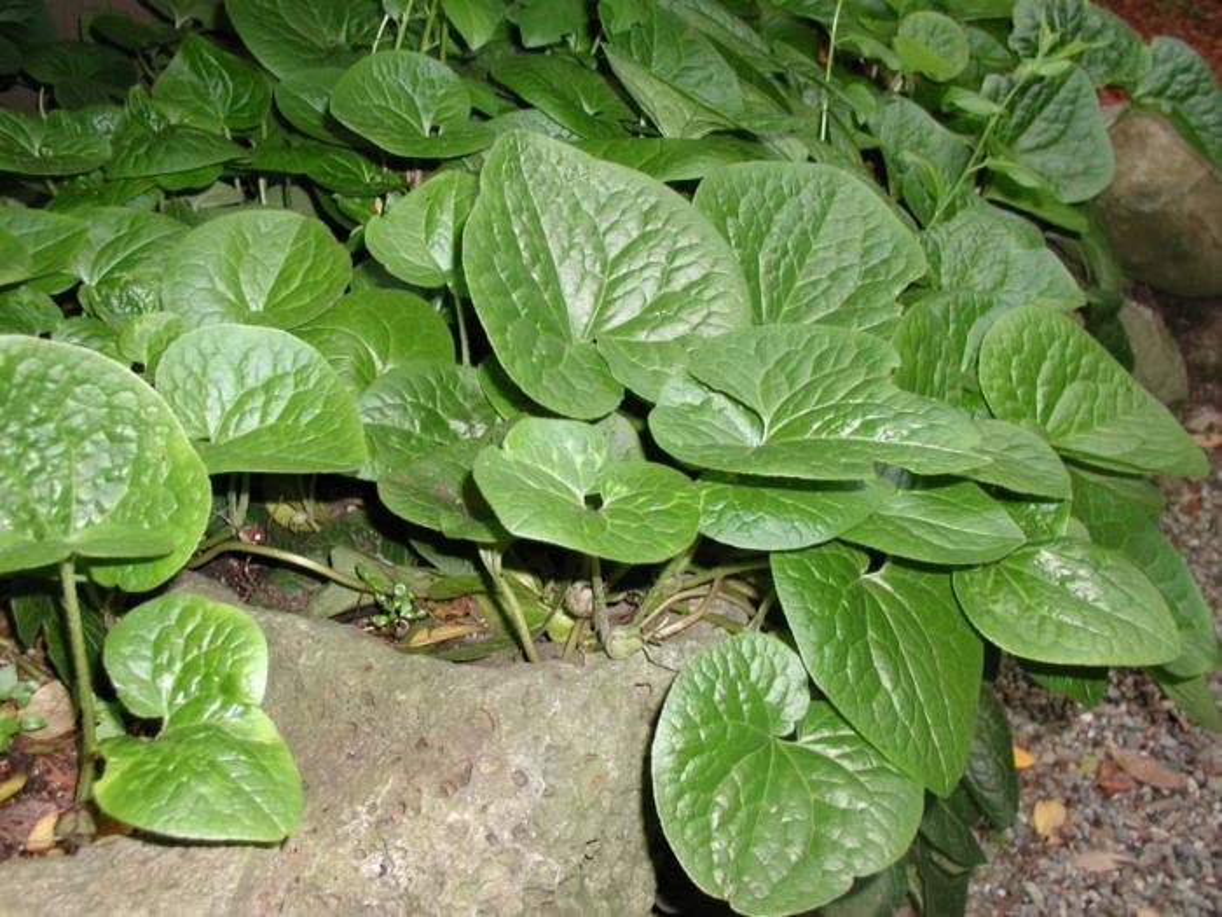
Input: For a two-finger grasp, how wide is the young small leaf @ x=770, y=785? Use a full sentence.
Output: The real width of the young small leaf @ x=770, y=785 is roughly 0.109 metres.
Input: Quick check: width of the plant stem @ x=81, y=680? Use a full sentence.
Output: To grasp the plant stem @ x=81, y=680, the gripper must open about 0.006 metres.
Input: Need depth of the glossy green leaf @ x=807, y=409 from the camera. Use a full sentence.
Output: The distance between the lens and the glossy green leaf @ x=807, y=409 is 0.758 metres.
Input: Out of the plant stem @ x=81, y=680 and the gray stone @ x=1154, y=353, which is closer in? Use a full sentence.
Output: The nearer to the camera, of the plant stem @ x=81, y=680 and the gray stone @ x=1154, y=353, is the plant stem.
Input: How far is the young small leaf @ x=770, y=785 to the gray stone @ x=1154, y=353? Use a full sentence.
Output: The young small leaf @ x=770, y=785 and the gray stone @ x=1154, y=353 are 0.979 metres apart.
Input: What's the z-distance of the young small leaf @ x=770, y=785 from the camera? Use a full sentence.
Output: The estimated depth of the young small leaf @ x=770, y=785 from the camera is 0.740 metres.
